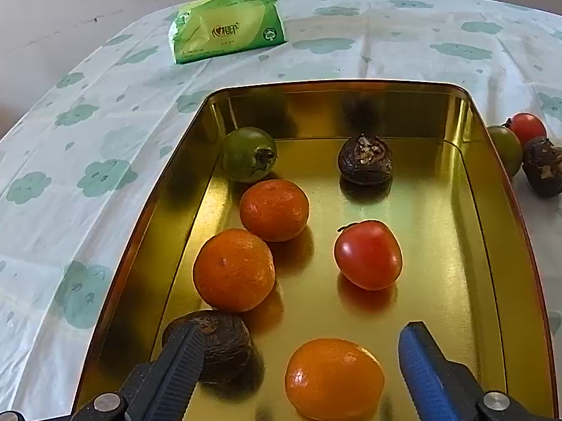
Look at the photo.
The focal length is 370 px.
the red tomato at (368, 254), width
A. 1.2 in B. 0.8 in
A. 1.2 in
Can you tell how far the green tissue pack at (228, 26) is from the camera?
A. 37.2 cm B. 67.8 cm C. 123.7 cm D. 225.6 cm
A. 37.2 cm
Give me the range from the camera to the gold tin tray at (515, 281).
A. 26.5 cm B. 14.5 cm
B. 14.5 cm
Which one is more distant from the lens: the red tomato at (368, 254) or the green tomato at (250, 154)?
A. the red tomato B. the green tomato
B. the green tomato
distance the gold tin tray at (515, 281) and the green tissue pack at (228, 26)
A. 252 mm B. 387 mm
B. 387 mm
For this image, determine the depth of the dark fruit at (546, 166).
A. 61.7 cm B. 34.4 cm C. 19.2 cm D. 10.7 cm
C. 19.2 cm
